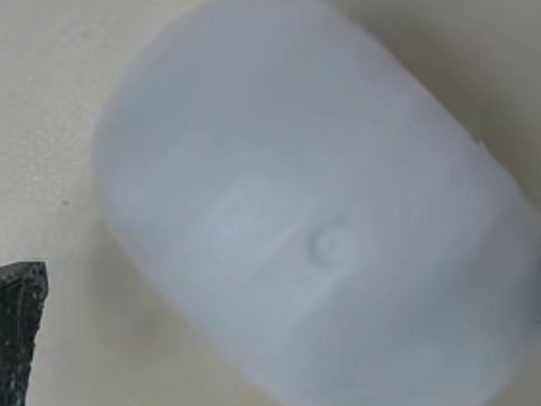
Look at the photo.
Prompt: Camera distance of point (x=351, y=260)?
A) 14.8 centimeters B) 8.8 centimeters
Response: B) 8.8 centimeters

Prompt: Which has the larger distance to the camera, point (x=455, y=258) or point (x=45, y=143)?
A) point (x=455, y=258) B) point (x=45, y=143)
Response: B) point (x=45, y=143)

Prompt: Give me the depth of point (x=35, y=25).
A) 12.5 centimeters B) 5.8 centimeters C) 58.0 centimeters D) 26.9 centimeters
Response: A) 12.5 centimeters

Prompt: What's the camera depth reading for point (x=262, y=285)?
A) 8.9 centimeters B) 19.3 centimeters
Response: A) 8.9 centimeters

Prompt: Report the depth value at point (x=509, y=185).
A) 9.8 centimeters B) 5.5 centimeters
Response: A) 9.8 centimeters

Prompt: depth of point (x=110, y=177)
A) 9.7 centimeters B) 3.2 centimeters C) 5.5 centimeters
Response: A) 9.7 centimeters

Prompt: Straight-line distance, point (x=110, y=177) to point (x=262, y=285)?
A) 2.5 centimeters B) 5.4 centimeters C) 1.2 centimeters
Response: A) 2.5 centimeters

